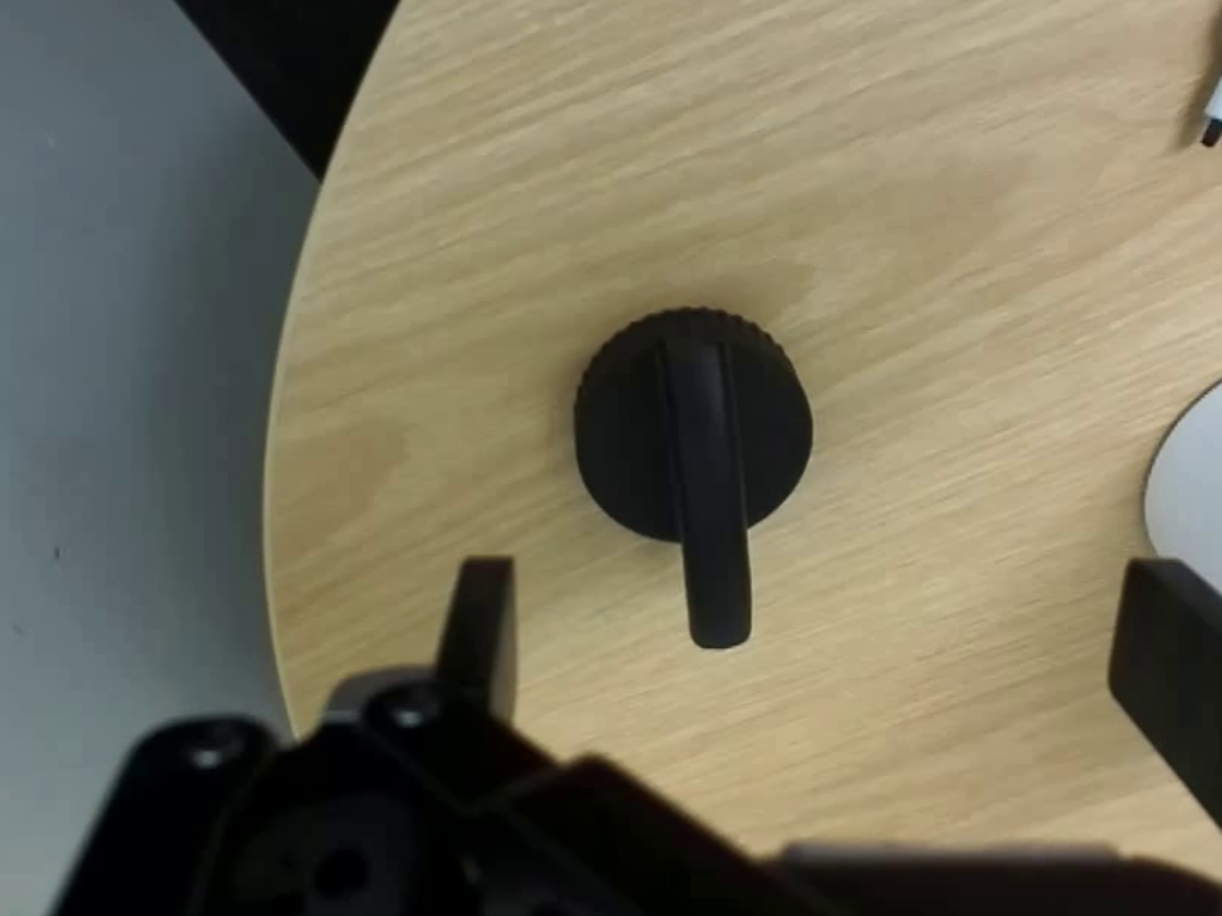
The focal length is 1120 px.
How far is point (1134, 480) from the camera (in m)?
0.354
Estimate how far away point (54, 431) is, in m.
0.464
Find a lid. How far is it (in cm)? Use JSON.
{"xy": [623, 432], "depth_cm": 31.4}
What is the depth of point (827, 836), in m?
0.427
